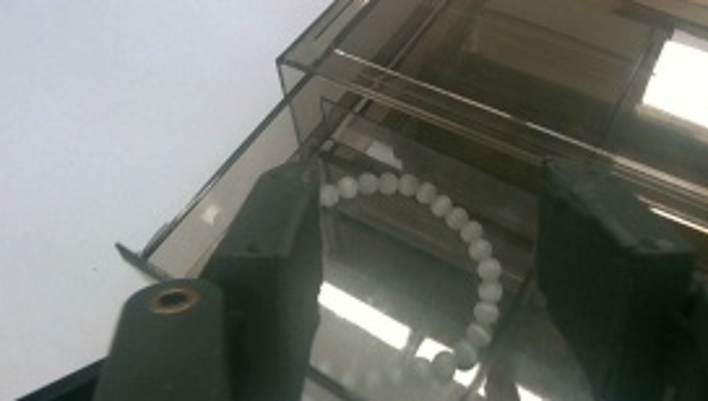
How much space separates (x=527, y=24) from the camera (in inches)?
9.40

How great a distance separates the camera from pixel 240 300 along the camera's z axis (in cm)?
7.6

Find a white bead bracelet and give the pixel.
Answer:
[488, 269]

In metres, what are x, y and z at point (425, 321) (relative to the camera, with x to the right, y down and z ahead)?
(0.028, 0.046, 0.214)

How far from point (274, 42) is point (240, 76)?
0.095ft

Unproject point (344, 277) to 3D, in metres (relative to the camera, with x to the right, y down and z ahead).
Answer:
(-0.003, 0.031, 0.226)

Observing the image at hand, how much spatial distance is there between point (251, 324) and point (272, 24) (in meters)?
0.265

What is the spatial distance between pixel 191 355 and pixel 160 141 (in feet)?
0.744

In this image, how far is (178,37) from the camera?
0.314 meters

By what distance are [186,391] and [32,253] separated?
219 mm

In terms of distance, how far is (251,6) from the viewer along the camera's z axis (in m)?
0.324

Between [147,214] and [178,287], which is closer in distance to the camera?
[178,287]

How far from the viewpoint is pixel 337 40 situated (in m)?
0.153

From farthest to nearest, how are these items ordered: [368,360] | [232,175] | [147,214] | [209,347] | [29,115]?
1. [29,115]
2. [147,214]
3. [368,360]
4. [232,175]
5. [209,347]

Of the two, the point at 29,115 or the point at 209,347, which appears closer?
the point at 209,347

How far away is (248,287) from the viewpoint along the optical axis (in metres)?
0.076

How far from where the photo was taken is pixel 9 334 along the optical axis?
223 millimetres

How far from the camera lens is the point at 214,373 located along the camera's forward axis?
0.061 meters
